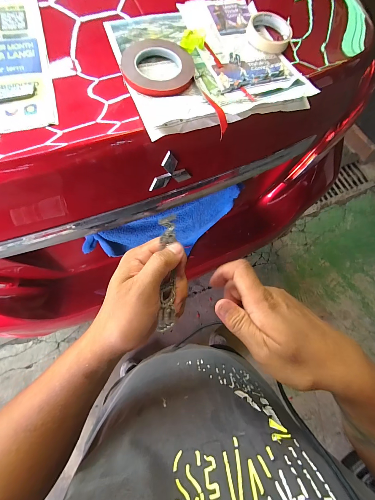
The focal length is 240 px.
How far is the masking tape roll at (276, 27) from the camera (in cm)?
47.1
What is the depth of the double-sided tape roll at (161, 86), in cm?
41.4
